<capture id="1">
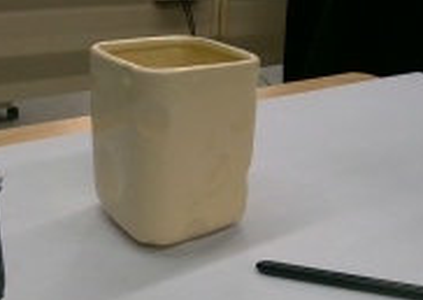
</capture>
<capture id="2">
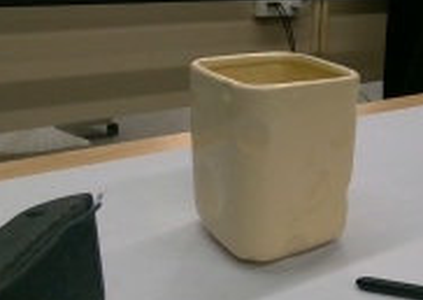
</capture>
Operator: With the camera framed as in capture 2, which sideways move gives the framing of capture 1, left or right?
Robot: Right.
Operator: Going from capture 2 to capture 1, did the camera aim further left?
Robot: No.
